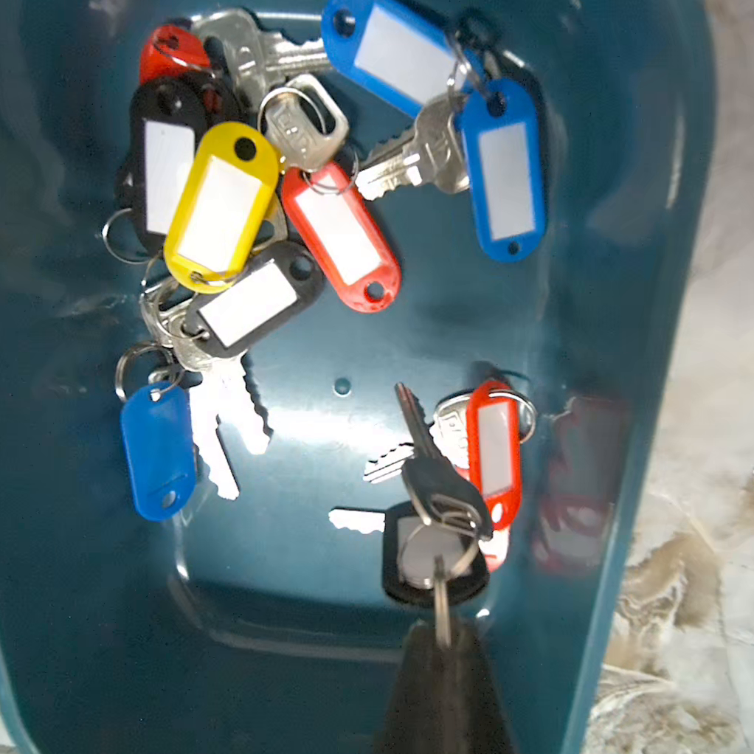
> In a left-right flipped copy of this picture, which side would the red-tagged key near x=330, y=217 be on relative to the blue tag near x=157, y=438, right or left?
Left.
> Compared with the left side of the image, does the right side show less or more of the blue tag near x=157, y=438?
Less.
